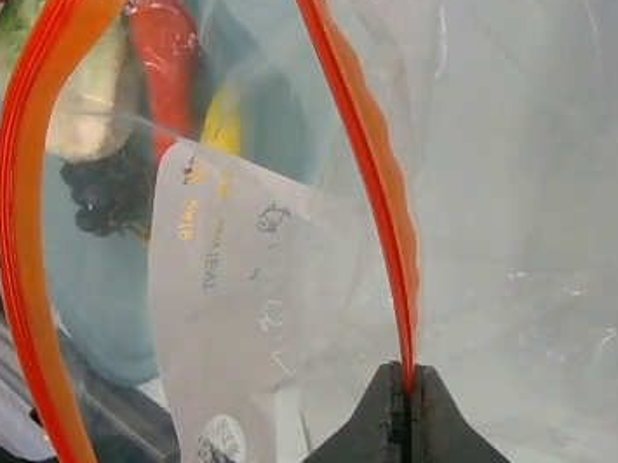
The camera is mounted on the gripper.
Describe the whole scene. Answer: A clear plastic zip bag with its mouth open takes up most of the view, with a white label area printed on it. Behind the plastic at the upper left are colourful food-like items, red, yellow, dark and pale, on a blue-green surface. A dark gripper at the bottom is at the bag's edge.
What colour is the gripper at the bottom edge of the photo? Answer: Dark grey or black
How far into the scene is the bag seen at (582, 225), counting from the camera? Reply in plain English. Answer: In camera coordinates, the bag seen at (582, 225) has a depth of 30.6 cm.
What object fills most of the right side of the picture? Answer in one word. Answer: Bag
How much depth separates point (242, 67) from point (7, 357)? Reply in plain English. Answer: The offset in depth of point (7, 357) relative to point (242, 67) is 31.1 cm.
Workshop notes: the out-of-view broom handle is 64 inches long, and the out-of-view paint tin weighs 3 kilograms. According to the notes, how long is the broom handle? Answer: The broom handle is 64 inches long.
